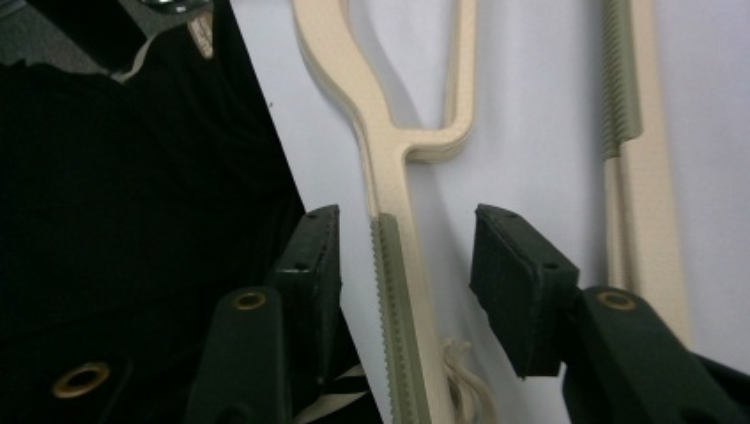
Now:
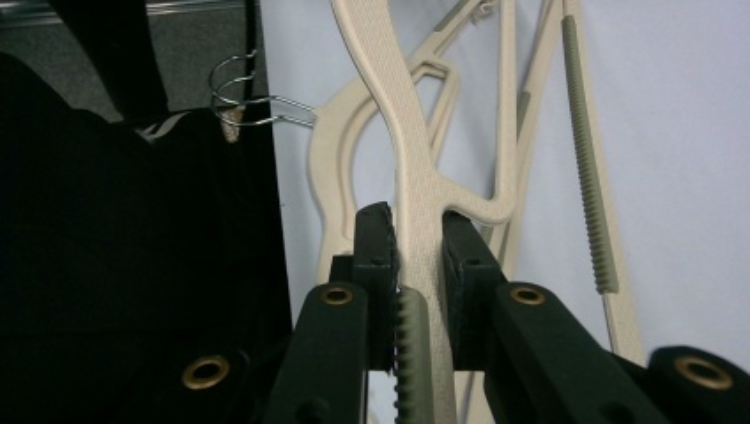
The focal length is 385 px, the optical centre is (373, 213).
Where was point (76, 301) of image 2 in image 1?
[74, 288]
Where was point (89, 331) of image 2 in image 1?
[102, 317]
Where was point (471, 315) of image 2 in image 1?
on the gripper
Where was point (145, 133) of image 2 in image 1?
[117, 74]
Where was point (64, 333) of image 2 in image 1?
[72, 326]
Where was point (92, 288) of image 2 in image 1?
[89, 269]
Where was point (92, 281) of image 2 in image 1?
[86, 261]
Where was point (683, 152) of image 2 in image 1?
out of view
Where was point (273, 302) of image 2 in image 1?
hidden
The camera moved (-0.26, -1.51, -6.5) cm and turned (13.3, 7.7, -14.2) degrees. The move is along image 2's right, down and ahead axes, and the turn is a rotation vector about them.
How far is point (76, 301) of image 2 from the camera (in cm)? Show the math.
Same point in image 1: (74, 288)
Lens distortion: small
With the camera's turn undone = (74, 288) rotated by (-13.3, -7.7, 14.2) degrees = (-64, 302)
Disparity in x = -64 - 76 = -140 px
Pixels from centre = -64 - 373 = -437 px
Depth = (focal length * move right - pixels from centre * move ahead) / disparity = (385 * (-0.26) - (-437) * (-6.5)) / (-140) = (-100.1 - 2840.5) / (-140) = -2940.6 / (-140) = 21.0 cm
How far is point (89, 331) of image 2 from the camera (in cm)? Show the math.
Same point in image 1: (102, 317)
Lens distortion: small
With the camera's turn undone = (102, 317) rotated by (-13.3, -7.7, 14.2) degrees = (-45, 345)
Disparity in x = -45 - 89 = -134 px
Pixels from centre = -45 - 373 = -418 px
Depth = (focal length * move right - pixels from centre * move ahead) / disparity = (385 * (-0.26) - (-418) * (-6.5)) / (-134) = (-100.1 - 2717) / (-134) = -2817.1 / (-134) = 21.0 cm
